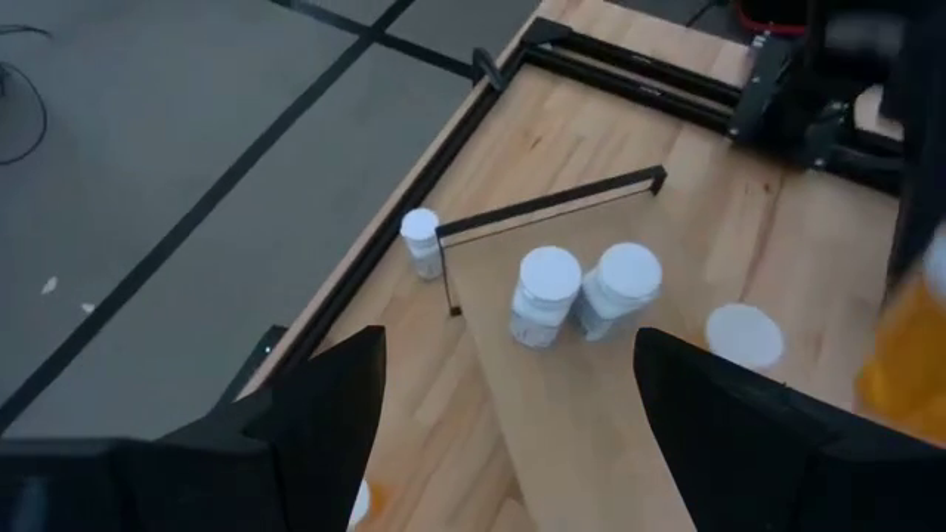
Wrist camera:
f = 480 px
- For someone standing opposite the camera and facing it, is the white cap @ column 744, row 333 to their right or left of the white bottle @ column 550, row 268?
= left
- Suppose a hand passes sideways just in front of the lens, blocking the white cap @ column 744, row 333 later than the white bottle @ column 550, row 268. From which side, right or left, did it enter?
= left
